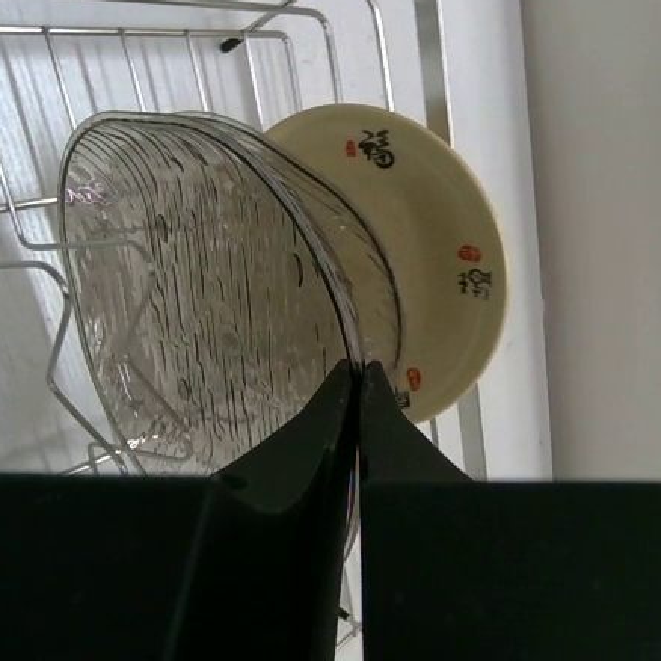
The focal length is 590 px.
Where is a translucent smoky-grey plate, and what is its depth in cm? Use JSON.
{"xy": [204, 316], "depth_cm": 18.1}
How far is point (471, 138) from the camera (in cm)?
47.5
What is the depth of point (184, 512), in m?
0.032
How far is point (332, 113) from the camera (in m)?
0.259
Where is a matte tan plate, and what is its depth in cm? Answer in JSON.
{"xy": [436, 260], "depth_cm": 26.6}
